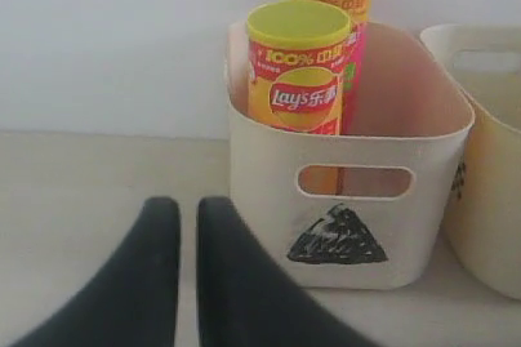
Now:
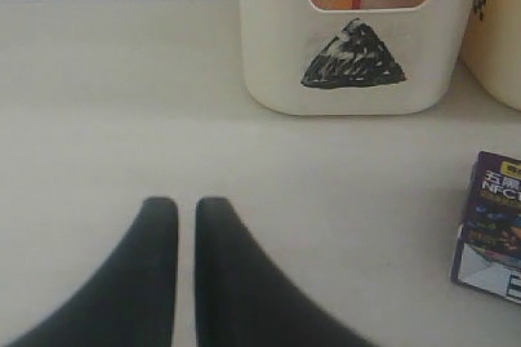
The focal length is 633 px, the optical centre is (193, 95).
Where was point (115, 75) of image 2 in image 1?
[106, 224]
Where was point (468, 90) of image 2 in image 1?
[448, 264]
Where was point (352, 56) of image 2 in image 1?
[336, 236]
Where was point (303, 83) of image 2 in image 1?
[289, 257]
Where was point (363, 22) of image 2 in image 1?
[346, 207]
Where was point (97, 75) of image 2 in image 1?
[89, 224]
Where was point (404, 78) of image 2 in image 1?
[385, 258]
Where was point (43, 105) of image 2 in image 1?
[34, 257]
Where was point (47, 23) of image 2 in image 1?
[42, 159]
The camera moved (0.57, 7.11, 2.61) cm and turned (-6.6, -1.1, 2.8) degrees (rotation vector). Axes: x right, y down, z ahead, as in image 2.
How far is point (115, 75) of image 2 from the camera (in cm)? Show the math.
Match in image 1: (106, 224)
Lens distortion: small
With the camera's turn undone = (106, 224) rotated by (6.6, 1.1, -2.8) degrees = (124, 153)
Parallax in y = 153 - 75 = 78 px
Pixels from centre = 153 - 95 = 58 px
Depth = (focal length × move down - pixels from centre × move ahead) / parallax = (633 × 7.11 - 58 × 2.61) / 78 = (4500.63 - 151.38) / 78 = 4349.25 / 78 = 55.8 cm
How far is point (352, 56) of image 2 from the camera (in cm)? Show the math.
Match in image 1: (336, 236)
Lens distortion: small
With the camera's turn undone = (336, 236) rotated by (6.6, 1.1, -2.8) degrees = (351, 154)
Parallax in y = 154 - 56 = 98 px
Pixels from centre = 154 - 95 = 59 px
Depth = (focal length × move down - pixels from centre × move ahead) / parallax = (633 × 7.11 - 59 × 2.61) / 98 = (4500.63 - 153.99) / 98 = 4346.64 / 98 = 44.4 cm
